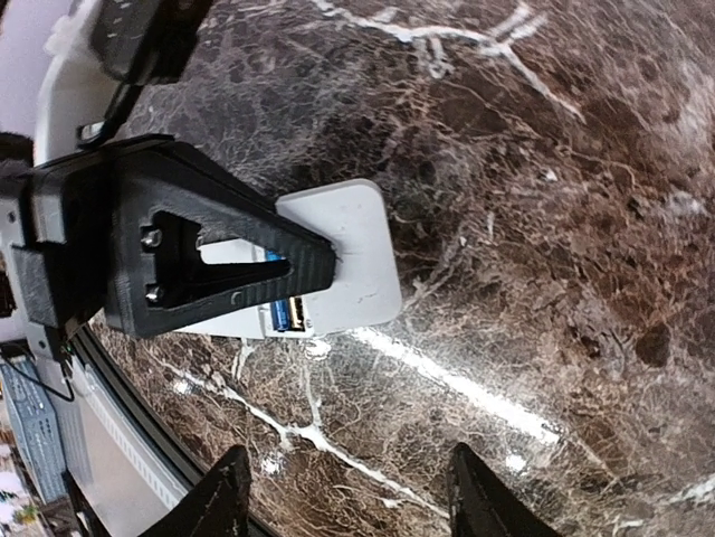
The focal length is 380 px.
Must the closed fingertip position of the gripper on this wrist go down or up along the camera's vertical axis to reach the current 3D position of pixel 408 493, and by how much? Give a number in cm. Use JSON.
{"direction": "down", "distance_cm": 6.6}

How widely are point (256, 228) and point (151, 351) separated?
0.241 metres

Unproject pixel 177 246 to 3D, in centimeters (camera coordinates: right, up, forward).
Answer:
(-6.1, 0.8, 12.9)

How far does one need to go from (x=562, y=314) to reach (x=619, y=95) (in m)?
0.090

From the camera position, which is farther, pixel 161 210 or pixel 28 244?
pixel 161 210

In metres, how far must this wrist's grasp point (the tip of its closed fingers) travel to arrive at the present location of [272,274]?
0.068

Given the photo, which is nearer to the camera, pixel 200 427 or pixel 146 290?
pixel 146 290

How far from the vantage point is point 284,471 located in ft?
0.735

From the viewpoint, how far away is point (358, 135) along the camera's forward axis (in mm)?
173

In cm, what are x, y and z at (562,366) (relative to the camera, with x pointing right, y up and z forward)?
(8.7, -3.9, 13.4)

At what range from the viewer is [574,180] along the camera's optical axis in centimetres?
12.6

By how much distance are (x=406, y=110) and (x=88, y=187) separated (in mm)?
130

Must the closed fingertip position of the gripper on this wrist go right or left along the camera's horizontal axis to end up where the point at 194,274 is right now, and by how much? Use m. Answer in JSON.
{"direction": "left", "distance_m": 0.059}

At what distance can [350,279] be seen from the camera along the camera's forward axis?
136mm

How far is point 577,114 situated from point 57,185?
17.5cm

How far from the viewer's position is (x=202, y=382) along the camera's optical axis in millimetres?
259

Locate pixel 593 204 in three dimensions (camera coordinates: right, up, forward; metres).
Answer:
(0.093, 0.025, 0.123)

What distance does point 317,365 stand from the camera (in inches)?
7.85

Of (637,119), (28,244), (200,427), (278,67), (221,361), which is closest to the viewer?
(28,244)

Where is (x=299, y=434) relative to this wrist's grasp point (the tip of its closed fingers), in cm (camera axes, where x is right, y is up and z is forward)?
(-2.8, -4.6, 11.8)

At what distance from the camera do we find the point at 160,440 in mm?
314

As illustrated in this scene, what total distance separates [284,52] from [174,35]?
0.102 m

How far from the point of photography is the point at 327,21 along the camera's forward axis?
175 millimetres

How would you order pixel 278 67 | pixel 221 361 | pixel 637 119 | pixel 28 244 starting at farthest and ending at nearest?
pixel 221 361
pixel 278 67
pixel 637 119
pixel 28 244

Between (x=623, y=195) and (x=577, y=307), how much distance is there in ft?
0.154

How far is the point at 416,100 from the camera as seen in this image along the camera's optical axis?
0.513 feet

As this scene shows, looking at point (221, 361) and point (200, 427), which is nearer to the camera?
point (221, 361)
